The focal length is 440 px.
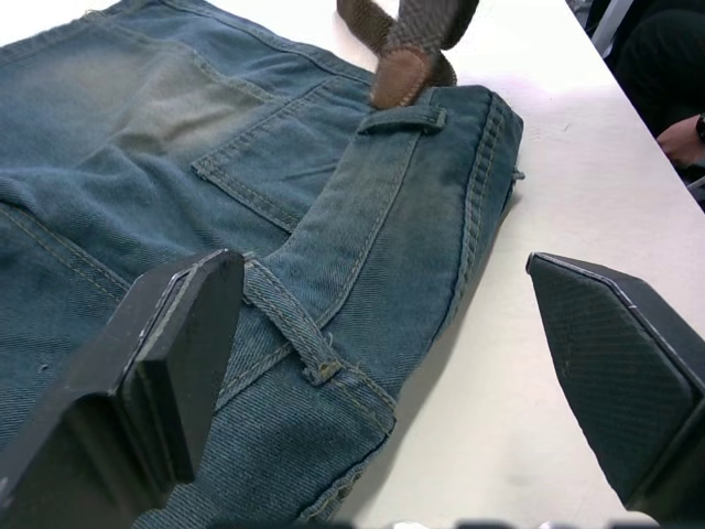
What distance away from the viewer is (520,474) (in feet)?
0.501

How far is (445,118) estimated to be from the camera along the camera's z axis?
0.772 feet

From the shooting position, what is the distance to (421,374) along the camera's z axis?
17.8 centimetres

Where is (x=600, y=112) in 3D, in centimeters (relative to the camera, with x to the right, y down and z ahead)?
(17.9, -10.7, 30.7)

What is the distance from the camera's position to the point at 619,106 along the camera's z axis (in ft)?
1.028

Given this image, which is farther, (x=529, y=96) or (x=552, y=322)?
(x=529, y=96)

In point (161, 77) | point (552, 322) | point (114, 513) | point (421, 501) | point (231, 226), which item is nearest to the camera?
point (114, 513)

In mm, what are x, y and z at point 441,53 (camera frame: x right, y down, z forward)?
(53, -123, 253)

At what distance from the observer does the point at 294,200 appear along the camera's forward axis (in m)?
0.225

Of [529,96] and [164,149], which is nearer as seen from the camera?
[164,149]

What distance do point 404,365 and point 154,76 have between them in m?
0.271

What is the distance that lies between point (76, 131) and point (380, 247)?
20.5 centimetres

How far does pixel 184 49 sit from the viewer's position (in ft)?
1.094

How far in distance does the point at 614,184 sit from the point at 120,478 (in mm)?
284

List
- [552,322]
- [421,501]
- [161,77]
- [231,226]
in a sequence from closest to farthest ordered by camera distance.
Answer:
[552,322] → [421,501] → [231,226] → [161,77]

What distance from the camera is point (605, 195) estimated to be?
25.0cm

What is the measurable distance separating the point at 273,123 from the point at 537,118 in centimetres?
18.2

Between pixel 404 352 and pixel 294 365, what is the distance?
0.140ft

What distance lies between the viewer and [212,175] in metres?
0.237

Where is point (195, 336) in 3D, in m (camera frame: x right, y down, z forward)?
(-0.025, 0.012, 0.072)

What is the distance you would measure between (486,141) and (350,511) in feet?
0.607

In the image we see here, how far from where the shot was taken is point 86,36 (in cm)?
34.8

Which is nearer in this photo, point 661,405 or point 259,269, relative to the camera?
point 661,405
